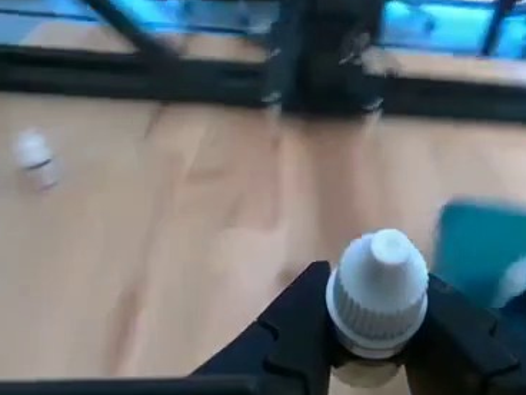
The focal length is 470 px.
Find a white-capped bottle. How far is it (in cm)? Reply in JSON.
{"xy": [32, 146], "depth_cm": 35.5}
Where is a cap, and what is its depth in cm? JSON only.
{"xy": [378, 282], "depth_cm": 7.6}
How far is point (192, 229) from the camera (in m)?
0.353
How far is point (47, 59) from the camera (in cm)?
48.6
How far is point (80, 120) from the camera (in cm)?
44.2
